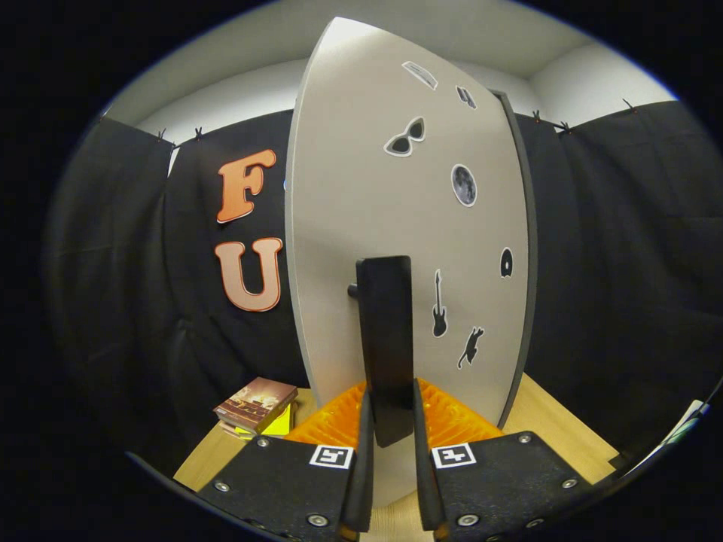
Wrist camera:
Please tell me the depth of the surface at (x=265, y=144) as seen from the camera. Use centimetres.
roughly 76.1 cm

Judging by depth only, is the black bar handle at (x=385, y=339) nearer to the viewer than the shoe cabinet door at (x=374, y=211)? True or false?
true

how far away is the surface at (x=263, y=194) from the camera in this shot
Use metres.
roughly 0.754 m

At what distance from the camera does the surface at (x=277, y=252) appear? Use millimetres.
roughly 739 mm

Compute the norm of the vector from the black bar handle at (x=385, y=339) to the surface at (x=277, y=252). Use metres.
roughly 0.678 m

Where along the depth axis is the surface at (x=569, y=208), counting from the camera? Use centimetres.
roughly 72.3 cm

